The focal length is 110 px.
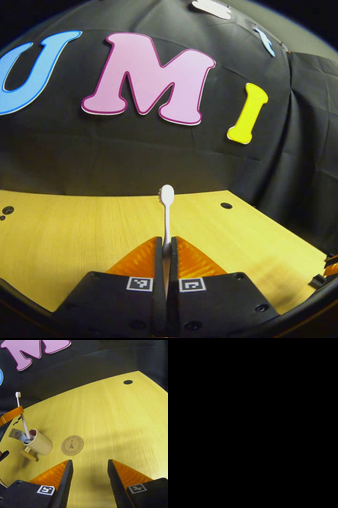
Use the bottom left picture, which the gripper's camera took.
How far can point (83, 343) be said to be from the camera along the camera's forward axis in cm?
38.6

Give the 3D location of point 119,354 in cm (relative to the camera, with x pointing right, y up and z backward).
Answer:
(20.8, 45.6, -44.3)

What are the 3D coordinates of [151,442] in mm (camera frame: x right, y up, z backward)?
(190, -62, -244)

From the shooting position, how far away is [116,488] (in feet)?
0.256

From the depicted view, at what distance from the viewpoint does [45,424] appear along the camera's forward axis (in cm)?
52.2

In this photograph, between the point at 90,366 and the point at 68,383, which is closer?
the point at 90,366

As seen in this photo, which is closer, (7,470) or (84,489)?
(84,489)

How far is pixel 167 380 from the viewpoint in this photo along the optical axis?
0.563 m

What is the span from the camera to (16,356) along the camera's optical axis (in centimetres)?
38.0

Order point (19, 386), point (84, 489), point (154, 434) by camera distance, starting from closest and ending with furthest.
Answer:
point (84, 489) < point (154, 434) < point (19, 386)

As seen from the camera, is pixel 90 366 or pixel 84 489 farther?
pixel 90 366

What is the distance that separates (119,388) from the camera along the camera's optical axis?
1.549 ft

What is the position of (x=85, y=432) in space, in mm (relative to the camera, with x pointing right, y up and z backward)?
(6, -34, -375)

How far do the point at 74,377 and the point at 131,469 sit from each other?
64.9cm

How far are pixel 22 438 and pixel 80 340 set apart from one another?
57.8 centimetres

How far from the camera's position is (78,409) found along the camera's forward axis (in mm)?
493

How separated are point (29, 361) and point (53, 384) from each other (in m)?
0.249

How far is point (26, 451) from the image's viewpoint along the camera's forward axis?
1.037 ft

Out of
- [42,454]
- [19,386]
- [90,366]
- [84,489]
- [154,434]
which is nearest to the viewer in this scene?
[84,489]

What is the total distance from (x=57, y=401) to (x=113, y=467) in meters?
0.613

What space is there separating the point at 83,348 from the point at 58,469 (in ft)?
1.971

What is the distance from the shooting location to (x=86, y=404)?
0.493m

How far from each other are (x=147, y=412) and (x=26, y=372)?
27.44 inches
